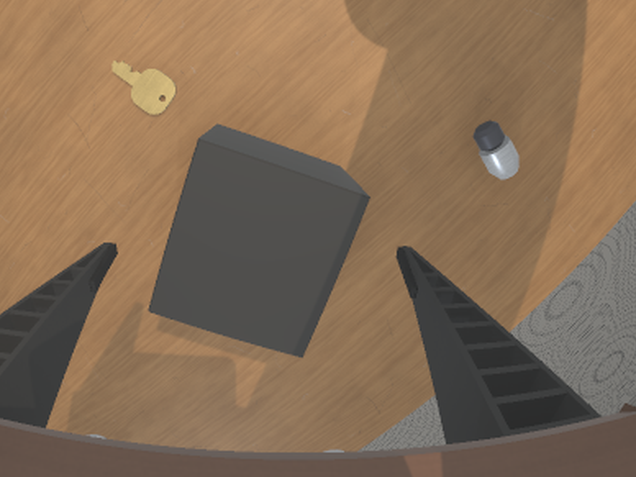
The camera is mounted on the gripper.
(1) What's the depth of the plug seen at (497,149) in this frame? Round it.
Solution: The depth at the plug seen at (497,149) is 25 cm.
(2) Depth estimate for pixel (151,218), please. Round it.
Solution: From the lens, pixel (151,218) is about 26 cm away.
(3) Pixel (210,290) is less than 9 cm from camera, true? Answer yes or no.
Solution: No
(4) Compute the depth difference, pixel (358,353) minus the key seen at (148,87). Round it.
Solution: Pixel (358,353) is farther from the camera than the key seen at (148,87) by 7 cm.
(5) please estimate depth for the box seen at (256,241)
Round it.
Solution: The box seen at (256,241) has a depth from the camera of 19 cm.
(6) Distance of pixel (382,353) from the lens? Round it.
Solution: The distance from the camera to pixel (382,353) is 31 cm.
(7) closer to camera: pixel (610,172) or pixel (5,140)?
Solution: For pixel (610,172) versus pixel (5,140), closer to the camera is pixel (5,140).
